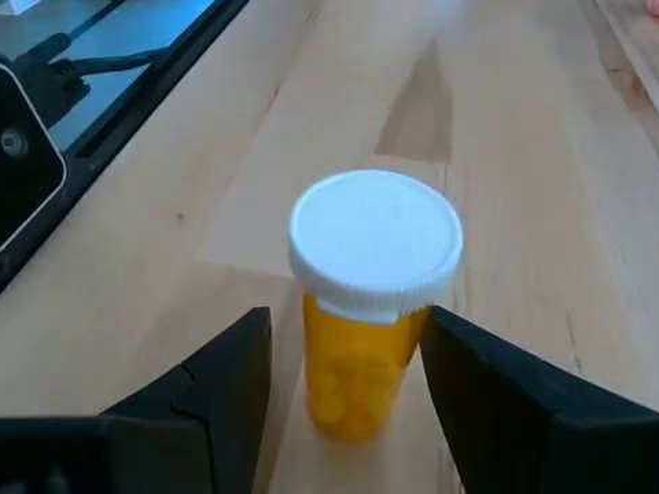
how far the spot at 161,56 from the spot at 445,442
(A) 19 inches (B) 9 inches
B

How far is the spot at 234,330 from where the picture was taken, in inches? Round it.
4 inches

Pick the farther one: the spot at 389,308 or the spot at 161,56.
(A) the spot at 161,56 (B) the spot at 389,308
A

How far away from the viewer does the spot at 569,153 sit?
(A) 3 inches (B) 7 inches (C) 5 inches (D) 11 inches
B

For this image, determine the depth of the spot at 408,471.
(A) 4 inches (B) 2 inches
A

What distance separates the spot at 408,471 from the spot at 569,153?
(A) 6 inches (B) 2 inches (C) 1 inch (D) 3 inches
A

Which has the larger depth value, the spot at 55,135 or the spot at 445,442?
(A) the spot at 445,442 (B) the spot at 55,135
B

